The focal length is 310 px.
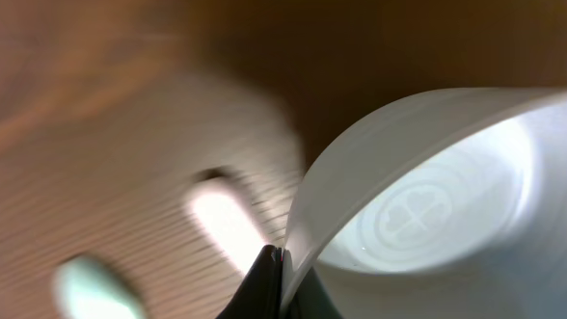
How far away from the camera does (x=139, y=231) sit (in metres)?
0.154

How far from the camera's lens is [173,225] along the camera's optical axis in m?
0.152

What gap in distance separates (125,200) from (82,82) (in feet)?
0.184

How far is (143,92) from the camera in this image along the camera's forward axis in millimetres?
126

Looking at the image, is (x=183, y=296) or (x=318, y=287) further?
(x=183, y=296)

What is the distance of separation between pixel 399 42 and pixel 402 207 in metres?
0.066

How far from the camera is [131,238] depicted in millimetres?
156

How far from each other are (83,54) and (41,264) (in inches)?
4.70

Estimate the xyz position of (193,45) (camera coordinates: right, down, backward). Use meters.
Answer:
(-0.034, -0.043, -0.118)

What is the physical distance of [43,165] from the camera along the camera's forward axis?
14.1 cm

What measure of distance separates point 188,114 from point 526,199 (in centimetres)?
14.5

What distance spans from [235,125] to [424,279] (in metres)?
0.110

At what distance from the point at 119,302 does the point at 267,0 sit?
0.168 m

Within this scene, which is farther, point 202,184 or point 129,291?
point 129,291

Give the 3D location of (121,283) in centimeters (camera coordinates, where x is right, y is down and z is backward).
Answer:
(-8.8, 6.8, -16.9)

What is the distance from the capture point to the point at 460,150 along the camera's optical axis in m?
0.123

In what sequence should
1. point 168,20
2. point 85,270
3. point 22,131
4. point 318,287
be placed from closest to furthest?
point 318,287
point 168,20
point 22,131
point 85,270

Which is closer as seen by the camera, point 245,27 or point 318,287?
point 318,287

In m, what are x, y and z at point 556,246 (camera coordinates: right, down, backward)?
(0.108, 0.034, -0.125)

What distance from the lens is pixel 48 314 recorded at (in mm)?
181

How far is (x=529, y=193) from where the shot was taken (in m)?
0.129

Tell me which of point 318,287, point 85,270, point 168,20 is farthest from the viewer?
point 85,270

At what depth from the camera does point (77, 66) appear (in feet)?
0.401
